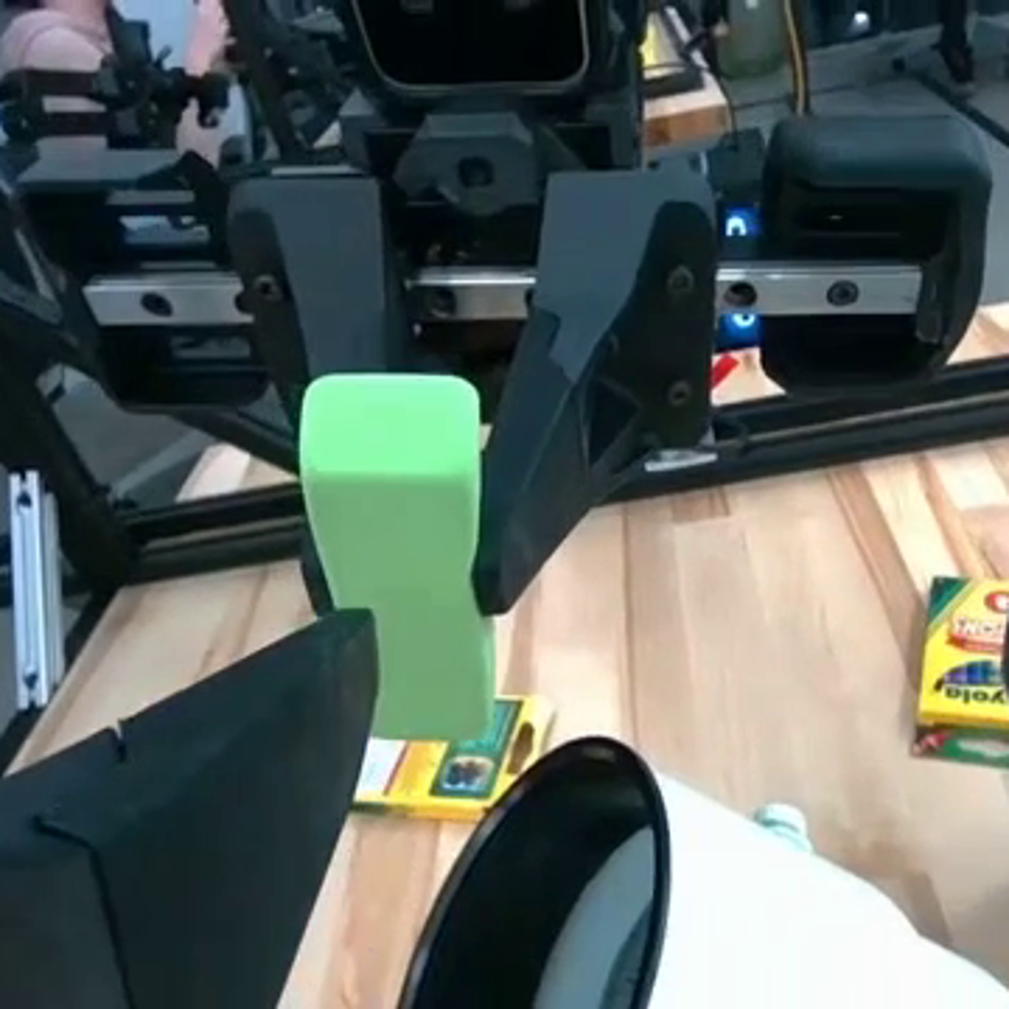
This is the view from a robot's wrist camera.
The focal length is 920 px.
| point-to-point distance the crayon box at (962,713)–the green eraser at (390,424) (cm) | 38.3 |
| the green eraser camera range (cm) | 11.0 |
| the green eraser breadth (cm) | 1.9 |
